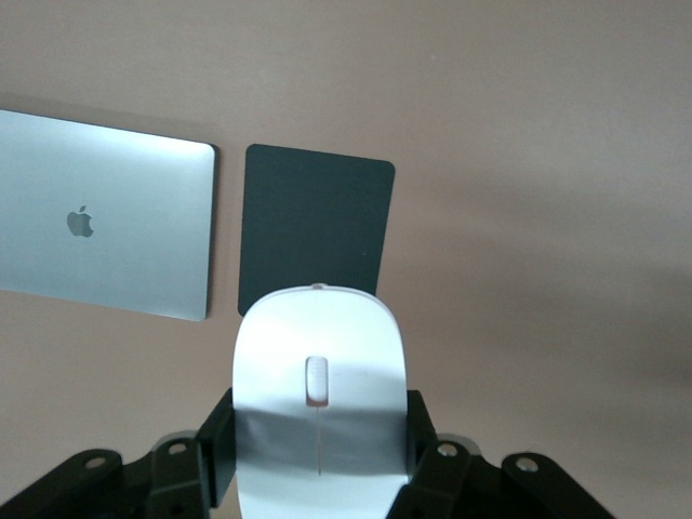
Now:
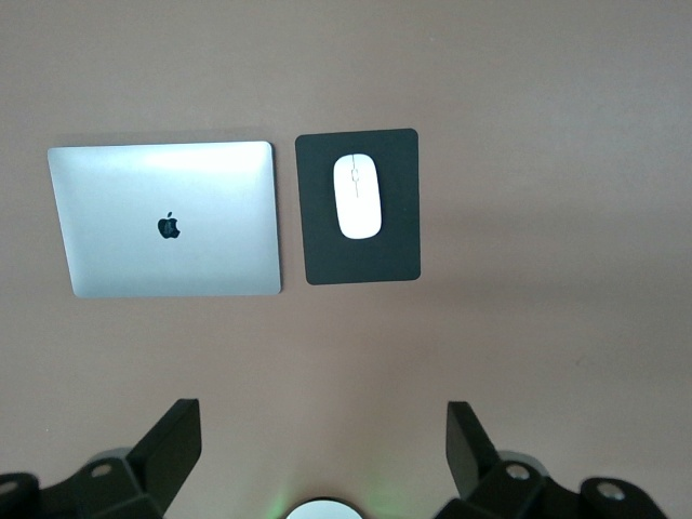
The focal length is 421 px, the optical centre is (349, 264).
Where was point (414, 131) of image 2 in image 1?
[391, 165]
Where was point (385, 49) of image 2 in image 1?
[373, 58]
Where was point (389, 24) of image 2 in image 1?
[384, 28]
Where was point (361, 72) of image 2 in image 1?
[339, 82]
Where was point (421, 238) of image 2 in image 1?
[377, 288]
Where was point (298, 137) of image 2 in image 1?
[251, 146]
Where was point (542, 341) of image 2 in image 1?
[491, 420]
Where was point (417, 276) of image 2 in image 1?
hidden
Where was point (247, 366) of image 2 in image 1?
[157, 390]
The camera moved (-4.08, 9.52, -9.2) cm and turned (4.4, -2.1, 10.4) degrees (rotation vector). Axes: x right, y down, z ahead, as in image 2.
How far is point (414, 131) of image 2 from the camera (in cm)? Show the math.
Same point in image 1: (391, 165)
Lens distortion: small
Corrected for the turn = (391, 165) rotated by (-4.4, 2.1, -10.4) degrees = (390, 191)
Shift in y = 191 - 131 = 60 px
Pixels from centre = 191 - 264 = -73 px
Depth = (focal length * move down - pixels from centre * move ahead) / shift = (421 * 9.52 - (-73) * (-9.2)) / 60 = (4007.92 - 671.6) / 60 = 3336.32 / 60 = 55.6 cm
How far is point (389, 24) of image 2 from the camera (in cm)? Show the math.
Same point in image 1: (384, 28)
Lens distortion: small
Corrected for the turn = (384, 28) rotated by (-4.4, 2.1, -10.4) degrees = (359, 65)
Shift in y = 65 - 24 = 41 px
Pixels from centre = 65 - 264 = -199 px
Depth = (focal length * move down - pixels from centre * move ahead) / shift = (421 * 9.52 - (-199) * (-9.2)) / 41 = (4007.92 - 1830.8) / 41 = 2177.12 / 41 = 53.1 cm
